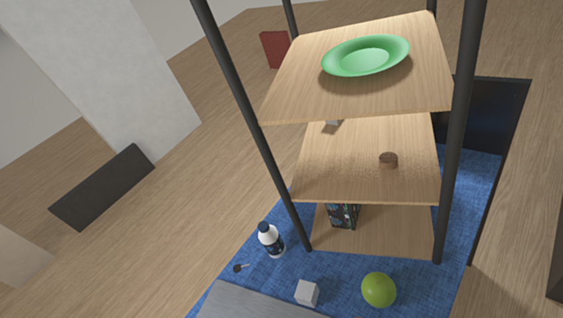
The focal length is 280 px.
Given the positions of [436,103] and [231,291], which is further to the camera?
[231,291]

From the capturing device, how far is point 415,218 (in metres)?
0.751

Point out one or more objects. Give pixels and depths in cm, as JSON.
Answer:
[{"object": "plate", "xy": [365, 55], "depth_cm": 54.2}, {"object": "cylinder", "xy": [388, 161], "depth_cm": 60.1}, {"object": "block", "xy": [307, 293], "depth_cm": 65.9}, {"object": "bottle", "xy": [271, 240], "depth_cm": 73.6}]

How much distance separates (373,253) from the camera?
2.348 feet

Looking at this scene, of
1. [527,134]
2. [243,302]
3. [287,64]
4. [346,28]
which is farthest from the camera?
[527,134]

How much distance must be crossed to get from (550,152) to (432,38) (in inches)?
62.37

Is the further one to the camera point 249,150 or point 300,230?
point 249,150

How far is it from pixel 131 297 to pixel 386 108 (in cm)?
184.4

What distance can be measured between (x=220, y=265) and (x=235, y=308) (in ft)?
3.246

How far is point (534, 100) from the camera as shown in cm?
185.0

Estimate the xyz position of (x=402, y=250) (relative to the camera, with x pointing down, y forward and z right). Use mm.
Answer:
(227, 700, 297)

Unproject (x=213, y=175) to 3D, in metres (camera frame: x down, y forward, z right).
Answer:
(0.134, 2.245, -0.538)

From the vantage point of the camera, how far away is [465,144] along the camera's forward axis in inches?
34.02

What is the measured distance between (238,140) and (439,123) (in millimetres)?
1852

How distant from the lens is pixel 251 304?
0.709m

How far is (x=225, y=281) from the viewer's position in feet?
2.539

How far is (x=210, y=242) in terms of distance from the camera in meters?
1.784

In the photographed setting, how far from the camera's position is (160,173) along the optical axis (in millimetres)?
2483
